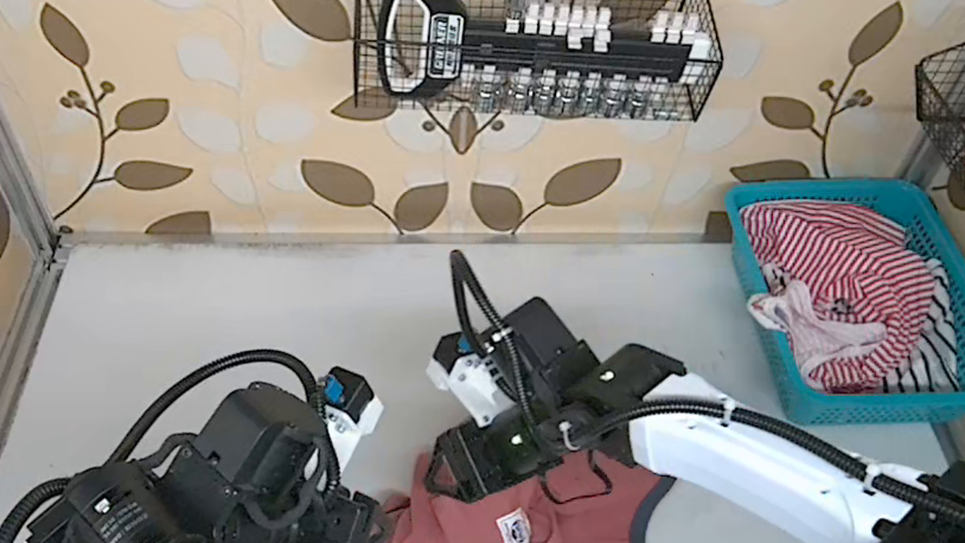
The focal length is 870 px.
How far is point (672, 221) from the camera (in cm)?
122.8
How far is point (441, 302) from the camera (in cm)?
76.0
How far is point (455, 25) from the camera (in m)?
0.834
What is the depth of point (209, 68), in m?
1.052
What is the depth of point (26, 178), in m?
1.177
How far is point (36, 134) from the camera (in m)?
1.134
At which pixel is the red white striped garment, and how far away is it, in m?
(860, 268), 1.065 m
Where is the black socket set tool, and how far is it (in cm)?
(536, 58), 86.3 cm
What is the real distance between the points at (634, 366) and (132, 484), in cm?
36.0
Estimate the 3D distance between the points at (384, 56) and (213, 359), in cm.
38.0
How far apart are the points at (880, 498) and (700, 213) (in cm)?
78.9
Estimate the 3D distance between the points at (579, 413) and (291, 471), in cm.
21.9
